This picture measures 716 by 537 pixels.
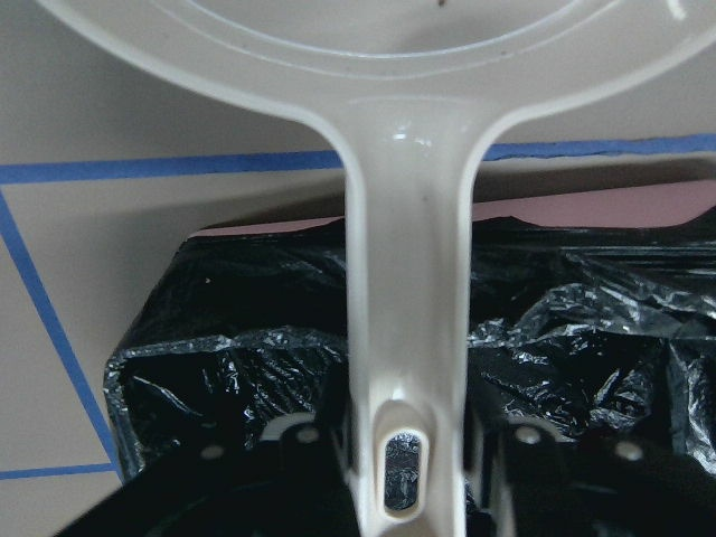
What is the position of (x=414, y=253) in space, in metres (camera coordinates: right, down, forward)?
(0.013, -0.003, 0.128)

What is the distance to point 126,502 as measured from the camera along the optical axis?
0.082 m

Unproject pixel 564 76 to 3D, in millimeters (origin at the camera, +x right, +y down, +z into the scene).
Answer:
(49, -47, 126)

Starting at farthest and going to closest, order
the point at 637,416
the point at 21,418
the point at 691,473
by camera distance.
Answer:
1. the point at 21,418
2. the point at 637,416
3. the point at 691,473

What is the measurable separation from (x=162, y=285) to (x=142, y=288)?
6.9 centimetres

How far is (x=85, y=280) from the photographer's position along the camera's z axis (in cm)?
26.1

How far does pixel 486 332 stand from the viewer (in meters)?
0.175

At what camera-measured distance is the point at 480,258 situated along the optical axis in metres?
0.192

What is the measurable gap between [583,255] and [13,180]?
0.245m

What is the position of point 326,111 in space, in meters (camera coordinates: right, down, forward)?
(-0.008, -0.036, 0.118)

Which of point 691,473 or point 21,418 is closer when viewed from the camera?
point 691,473

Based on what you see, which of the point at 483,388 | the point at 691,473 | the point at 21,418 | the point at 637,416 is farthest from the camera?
the point at 21,418

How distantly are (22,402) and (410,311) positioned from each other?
27.3 centimetres

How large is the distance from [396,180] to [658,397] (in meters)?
0.208

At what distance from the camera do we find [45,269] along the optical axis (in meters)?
0.256

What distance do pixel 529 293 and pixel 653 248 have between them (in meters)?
0.062

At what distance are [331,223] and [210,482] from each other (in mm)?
168

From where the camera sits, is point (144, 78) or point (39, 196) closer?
point (144, 78)

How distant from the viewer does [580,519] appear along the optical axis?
0.248 feet

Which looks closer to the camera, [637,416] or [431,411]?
[431,411]

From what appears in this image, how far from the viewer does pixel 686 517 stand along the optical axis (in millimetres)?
83

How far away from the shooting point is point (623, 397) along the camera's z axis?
26.0 centimetres

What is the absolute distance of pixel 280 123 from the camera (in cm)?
23.3
